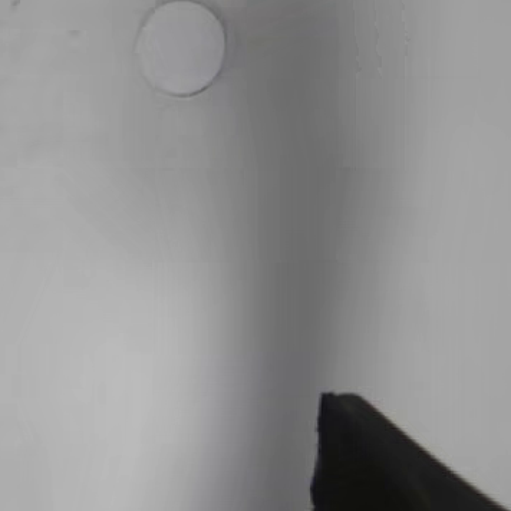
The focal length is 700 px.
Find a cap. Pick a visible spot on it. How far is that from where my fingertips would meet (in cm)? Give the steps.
Where the fingertips would meet: pixel (151, 449), depth ≈ 12.1 cm
Cap: pixel (183, 45), depth ≈ 31.6 cm
Forward = object depth - fingertip depth = 31.6 - 12.1 = 19.5 cm
Right of the fingertips ≈ 1.2 cm
Down from the fingertips ≈ -14.0 cm
Distance = √(forward² + right² + down²) = √(19.5² + 1.2² + (-14.0)²) = 24.0 cm
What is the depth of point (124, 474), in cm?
35.4
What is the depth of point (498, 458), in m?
0.340
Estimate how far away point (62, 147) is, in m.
0.328
